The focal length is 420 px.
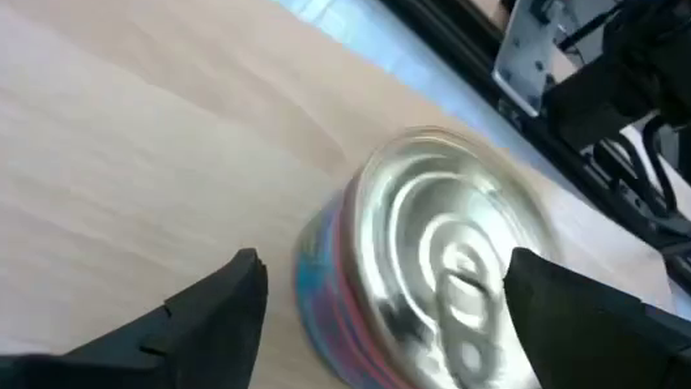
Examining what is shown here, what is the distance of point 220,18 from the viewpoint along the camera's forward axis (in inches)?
6.12

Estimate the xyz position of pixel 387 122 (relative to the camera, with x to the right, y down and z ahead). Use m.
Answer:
(0.018, -0.032, 0.186)

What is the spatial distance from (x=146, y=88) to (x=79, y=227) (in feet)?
0.157

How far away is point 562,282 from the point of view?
0.272 feet

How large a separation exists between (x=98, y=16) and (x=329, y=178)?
0.292 feet

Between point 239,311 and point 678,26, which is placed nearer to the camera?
point 239,311

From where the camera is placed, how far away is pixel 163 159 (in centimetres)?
12.3

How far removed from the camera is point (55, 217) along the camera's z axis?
0.102 meters

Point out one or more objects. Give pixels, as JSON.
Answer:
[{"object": "gold-lidded tin", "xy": [427, 280]}]

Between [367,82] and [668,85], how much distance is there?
0.765ft

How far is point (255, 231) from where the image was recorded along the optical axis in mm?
130

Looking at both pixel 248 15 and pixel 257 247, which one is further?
pixel 248 15

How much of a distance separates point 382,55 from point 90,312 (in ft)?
0.795

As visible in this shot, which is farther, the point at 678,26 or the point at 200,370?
the point at 678,26

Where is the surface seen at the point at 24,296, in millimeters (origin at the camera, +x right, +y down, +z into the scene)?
(-72, 23, 93)

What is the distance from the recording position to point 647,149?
35.5 cm

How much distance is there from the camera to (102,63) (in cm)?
12.4

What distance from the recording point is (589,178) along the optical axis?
1.175 feet
